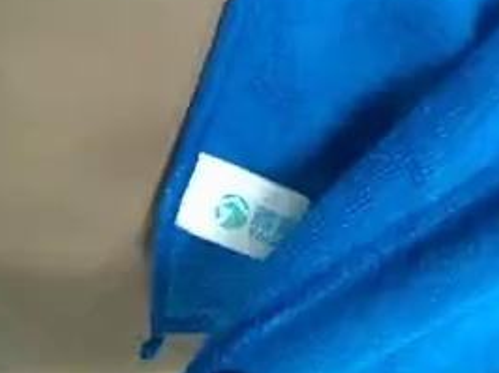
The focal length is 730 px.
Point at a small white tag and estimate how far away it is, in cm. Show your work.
Location: (233, 208)
Opposite edges: (227, 248), (256, 175)
Size in pixels = √((256 - 227)² + (248 - 175)²) = 79 px
True size ≈ 2.3 cm
Depth = focal length · true size / size in pixels = 730 · 2.3 / 79 = 21.3 cm
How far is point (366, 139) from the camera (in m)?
0.206
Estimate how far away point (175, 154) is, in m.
0.191
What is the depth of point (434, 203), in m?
0.211
